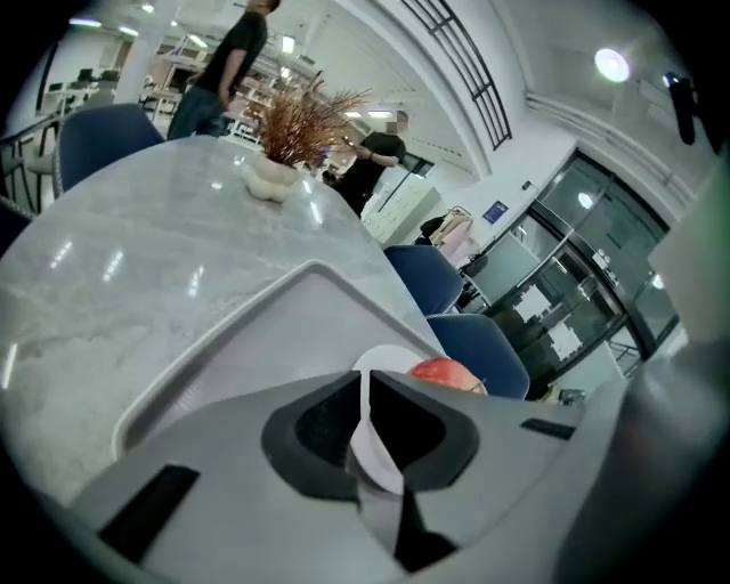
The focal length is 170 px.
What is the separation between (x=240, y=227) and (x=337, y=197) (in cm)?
52.7

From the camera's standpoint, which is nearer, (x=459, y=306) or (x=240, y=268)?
(x=240, y=268)

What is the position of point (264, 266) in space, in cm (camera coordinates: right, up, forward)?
(-12.4, 2.8, 19.7)

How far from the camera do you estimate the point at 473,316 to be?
0.507m

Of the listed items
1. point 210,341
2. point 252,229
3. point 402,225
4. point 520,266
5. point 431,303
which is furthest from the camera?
point 402,225

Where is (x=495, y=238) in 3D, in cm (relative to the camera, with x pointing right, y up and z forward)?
(241.0, 91.3, 264.0)

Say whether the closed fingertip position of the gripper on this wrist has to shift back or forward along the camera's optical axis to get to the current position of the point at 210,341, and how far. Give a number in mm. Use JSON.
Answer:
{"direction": "back", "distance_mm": 22}

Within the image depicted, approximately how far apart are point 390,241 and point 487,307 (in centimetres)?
244.1

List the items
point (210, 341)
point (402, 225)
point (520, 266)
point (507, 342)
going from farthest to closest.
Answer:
1. point (402, 225)
2. point (520, 266)
3. point (507, 342)
4. point (210, 341)

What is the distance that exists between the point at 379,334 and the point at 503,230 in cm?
356.8

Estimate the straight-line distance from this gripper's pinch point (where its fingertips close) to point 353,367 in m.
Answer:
0.063

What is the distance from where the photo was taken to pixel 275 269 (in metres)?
0.206

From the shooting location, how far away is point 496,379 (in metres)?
0.388

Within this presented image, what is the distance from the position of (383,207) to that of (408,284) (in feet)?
12.636

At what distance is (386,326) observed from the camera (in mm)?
238

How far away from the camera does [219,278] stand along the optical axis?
14.7 cm

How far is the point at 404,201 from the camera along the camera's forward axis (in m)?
3.566

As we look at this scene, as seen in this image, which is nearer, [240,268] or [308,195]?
[240,268]

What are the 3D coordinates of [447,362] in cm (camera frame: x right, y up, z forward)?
(7.1, -6.2, 13.1)

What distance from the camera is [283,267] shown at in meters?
0.218

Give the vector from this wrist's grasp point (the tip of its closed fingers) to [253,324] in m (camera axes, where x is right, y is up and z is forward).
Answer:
(-0.100, 0.023, 0.020)

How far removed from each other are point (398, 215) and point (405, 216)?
0.195 metres

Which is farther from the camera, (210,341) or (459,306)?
(459,306)

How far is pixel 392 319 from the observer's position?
0.240m

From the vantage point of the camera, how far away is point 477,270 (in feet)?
8.229

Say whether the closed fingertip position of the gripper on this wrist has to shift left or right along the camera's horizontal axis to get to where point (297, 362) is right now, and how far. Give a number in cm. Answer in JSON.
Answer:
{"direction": "left", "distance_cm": 6.4}

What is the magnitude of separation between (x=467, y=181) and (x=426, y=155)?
1737mm
